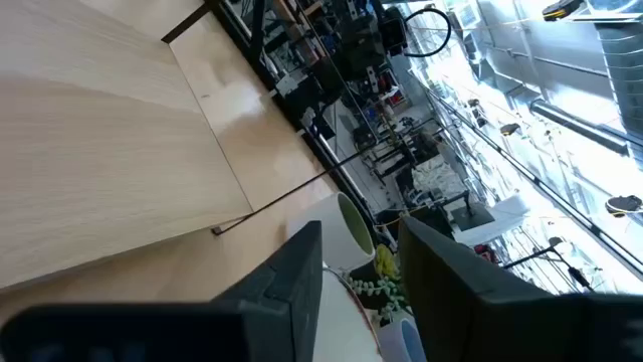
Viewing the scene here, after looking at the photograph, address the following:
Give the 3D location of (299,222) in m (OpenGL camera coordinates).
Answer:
(-0.029, -0.057, -0.454)

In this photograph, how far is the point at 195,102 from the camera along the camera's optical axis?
0.326m

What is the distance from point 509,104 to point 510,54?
0.651 metres

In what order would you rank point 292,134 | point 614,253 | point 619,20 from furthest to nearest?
point 614,253
point 619,20
point 292,134

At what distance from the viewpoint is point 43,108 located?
0.180 metres

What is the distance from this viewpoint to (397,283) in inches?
21.47

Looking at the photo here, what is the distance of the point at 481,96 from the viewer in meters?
4.596

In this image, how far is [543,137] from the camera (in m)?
4.219

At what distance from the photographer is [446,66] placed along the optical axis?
4.695m

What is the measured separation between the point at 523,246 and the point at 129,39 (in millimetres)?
4884

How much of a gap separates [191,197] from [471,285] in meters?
0.224

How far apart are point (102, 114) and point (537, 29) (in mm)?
4642

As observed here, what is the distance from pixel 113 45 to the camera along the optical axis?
256 mm

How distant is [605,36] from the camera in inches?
95.99

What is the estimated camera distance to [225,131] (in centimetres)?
45.7

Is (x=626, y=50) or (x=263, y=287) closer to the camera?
(x=263, y=287)

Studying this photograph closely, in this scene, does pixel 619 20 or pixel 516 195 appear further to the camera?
pixel 516 195

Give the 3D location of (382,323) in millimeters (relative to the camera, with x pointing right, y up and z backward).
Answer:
(104, -239, -548)

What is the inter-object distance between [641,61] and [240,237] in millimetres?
3175

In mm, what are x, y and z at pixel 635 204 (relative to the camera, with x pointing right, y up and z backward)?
(3131, -229, -3206)

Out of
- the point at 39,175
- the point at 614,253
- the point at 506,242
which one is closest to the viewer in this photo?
the point at 39,175

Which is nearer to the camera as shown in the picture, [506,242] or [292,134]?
[292,134]

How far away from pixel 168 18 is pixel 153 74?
0.268 metres
